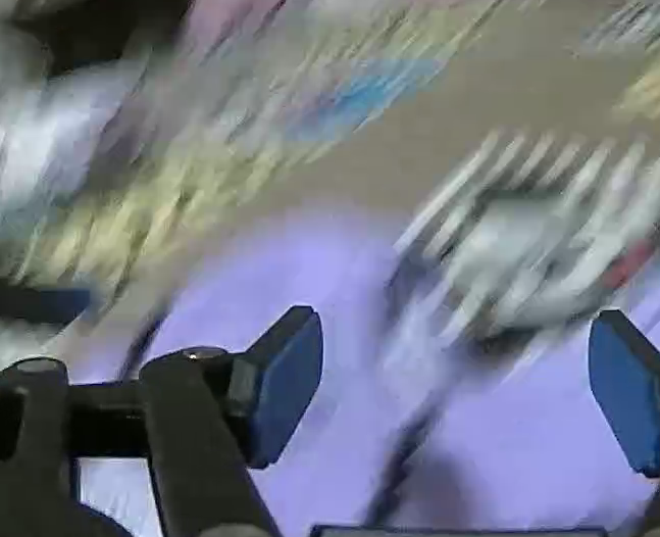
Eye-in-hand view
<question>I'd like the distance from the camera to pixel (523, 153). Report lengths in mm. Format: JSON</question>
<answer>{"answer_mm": 509}</answer>
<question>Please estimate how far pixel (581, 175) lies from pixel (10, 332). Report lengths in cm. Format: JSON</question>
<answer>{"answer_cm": 37.9}</answer>
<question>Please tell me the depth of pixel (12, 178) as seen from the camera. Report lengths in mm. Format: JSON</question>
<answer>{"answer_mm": 662}</answer>
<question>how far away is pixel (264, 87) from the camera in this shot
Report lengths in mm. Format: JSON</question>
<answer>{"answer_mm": 888}</answer>
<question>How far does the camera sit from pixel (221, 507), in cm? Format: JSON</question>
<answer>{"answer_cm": 6.9}</answer>
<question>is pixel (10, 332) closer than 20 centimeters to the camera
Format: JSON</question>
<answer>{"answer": false}</answer>
